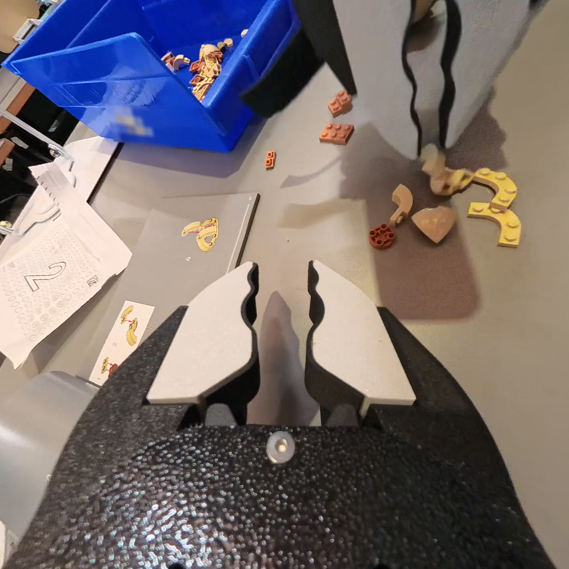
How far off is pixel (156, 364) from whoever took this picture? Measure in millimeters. 70 millimeters
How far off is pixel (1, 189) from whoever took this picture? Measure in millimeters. 1132 millimeters
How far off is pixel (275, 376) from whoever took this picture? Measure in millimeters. 148 millimeters
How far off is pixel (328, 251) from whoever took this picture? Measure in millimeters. 165 millimeters
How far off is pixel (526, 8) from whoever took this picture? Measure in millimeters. 88 millimeters
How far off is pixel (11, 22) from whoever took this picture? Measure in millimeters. 1137 millimeters
